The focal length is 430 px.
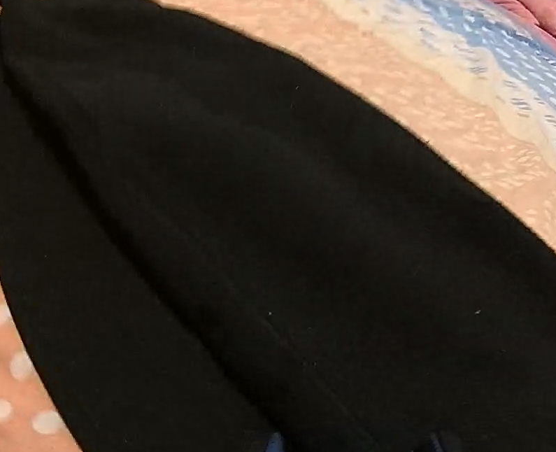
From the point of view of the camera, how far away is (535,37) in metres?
0.952

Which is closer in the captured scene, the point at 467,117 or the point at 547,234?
the point at 547,234

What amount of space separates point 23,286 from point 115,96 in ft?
0.373

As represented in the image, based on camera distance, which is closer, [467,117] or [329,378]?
[329,378]

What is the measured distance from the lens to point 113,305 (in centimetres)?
13.8

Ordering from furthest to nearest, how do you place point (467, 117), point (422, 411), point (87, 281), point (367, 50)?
point (367, 50)
point (467, 117)
point (87, 281)
point (422, 411)

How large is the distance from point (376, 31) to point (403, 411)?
0.442m

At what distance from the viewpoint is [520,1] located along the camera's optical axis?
1.130 metres

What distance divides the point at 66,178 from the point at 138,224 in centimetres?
5.3

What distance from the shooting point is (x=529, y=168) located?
0.991ft

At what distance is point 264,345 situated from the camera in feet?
0.427

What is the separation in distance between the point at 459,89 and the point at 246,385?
0.365 metres

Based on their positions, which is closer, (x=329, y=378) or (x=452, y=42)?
(x=329, y=378)

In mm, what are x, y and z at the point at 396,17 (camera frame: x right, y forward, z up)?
(146, 530, 296)

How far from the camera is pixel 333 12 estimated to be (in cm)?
46.2

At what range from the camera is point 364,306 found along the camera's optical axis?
142mm

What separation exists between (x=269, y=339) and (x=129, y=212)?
74 millimetres

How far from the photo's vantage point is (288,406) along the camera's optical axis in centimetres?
11.9

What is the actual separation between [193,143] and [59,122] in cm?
7.6

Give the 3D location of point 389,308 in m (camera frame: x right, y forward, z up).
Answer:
(0.037, 0.140, -0.027)

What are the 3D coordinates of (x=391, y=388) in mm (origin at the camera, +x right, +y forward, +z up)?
(36, 126, -51)

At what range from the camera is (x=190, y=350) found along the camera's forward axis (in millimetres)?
130

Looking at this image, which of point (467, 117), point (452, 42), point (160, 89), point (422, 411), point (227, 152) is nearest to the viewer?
point (422, 411)
